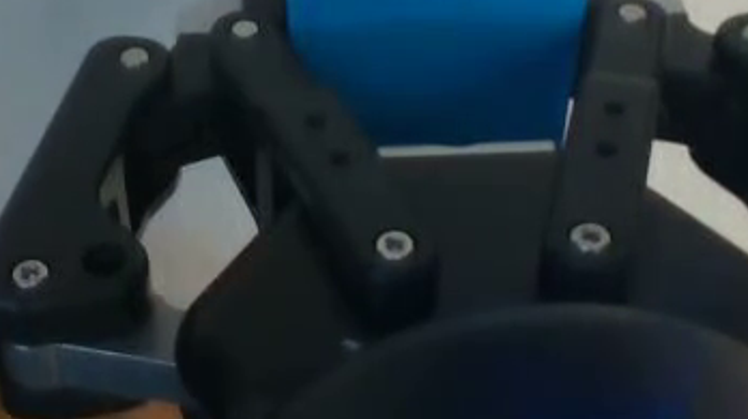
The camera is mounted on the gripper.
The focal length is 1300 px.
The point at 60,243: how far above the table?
167 millimetres

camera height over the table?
273 millimetres

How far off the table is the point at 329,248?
175 millimetres

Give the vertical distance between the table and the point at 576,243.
180 millimetres

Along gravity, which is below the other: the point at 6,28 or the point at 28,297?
the point at 6,28

